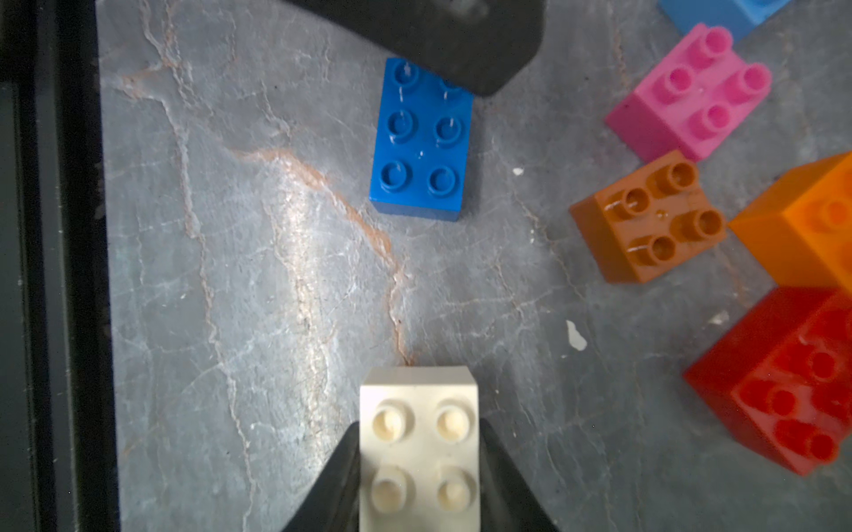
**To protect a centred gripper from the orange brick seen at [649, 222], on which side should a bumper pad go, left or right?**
right

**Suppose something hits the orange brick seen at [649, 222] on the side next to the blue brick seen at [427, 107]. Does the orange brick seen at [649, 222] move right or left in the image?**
right

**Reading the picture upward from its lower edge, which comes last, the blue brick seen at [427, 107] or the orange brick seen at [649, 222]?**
the blue brick

